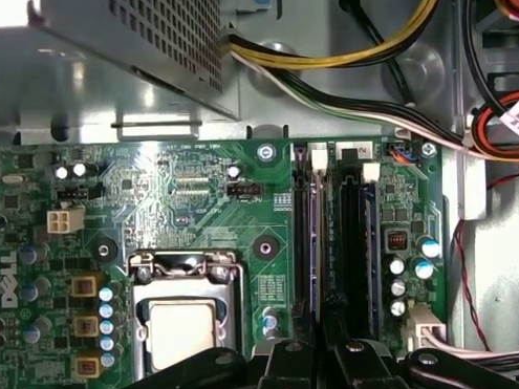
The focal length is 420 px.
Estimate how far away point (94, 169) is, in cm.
18.9
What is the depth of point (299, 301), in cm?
17.6
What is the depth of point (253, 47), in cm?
17.4
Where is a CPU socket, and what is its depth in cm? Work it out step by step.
Pixel: (181, 328)
Edge pixels: (133, 315), (242, 307)
Apparent size = √((242 − 133)² + (315 − 307)²) = 109 px
Real size ≈ 4.9 cm
Distance = focal length × real size ÷ apparent size = 420 × 4.9 ÷ 109 = 18.9 cm
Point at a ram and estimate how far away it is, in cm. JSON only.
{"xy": [373, 244], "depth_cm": 16.2}
